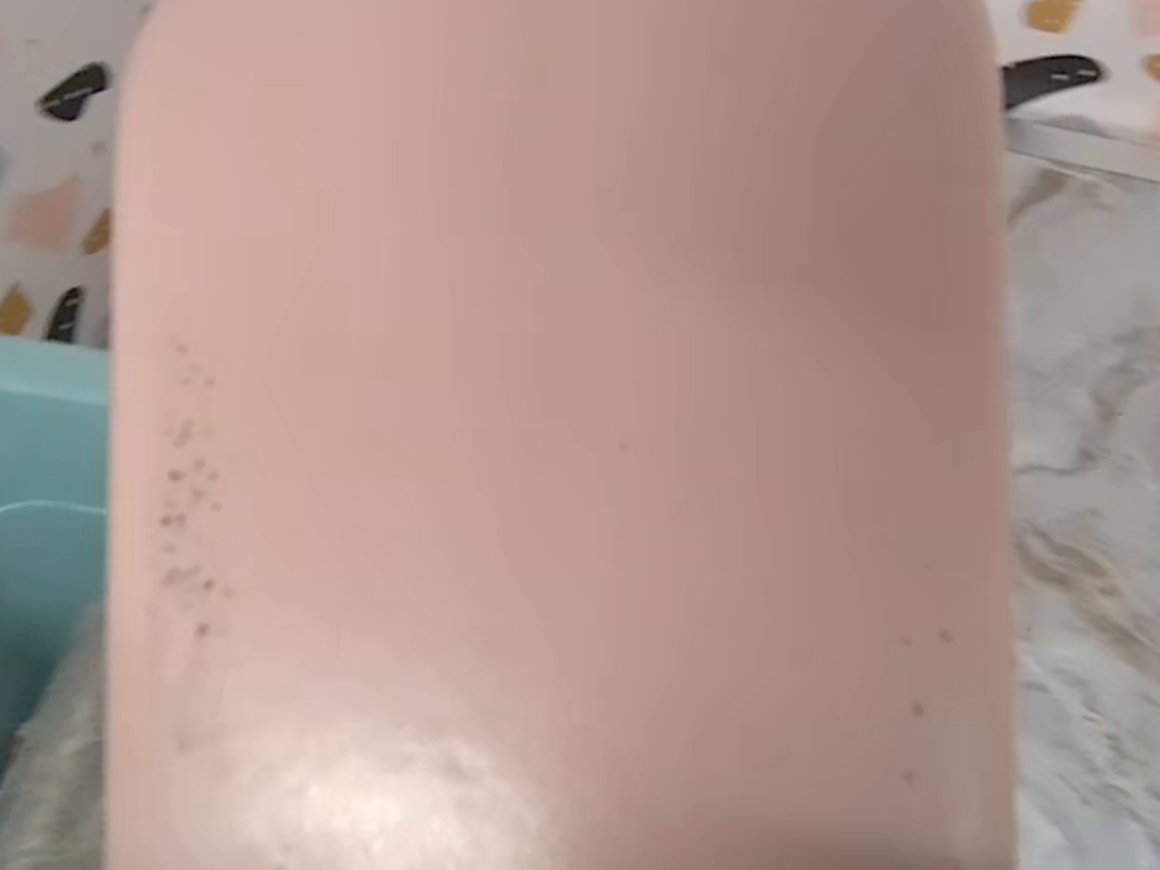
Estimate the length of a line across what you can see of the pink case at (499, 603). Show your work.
Real span ~ 6.4 cm
Edge pixels: (110, 603), (1009, 603)
Span in the image = 1009 - 110 = 899 px
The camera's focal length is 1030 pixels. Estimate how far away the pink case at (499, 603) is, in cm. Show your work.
Depth = focal length * real span / span in the image = 1030 * 6.4 / 899 = 7.3 cm
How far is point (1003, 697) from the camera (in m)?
0.07
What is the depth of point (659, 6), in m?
0.07
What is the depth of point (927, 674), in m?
0.07
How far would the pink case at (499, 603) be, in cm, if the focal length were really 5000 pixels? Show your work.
Depth = focal length * real span / span in the image = 5000 * 6.4 / 899 = 35.6 cm
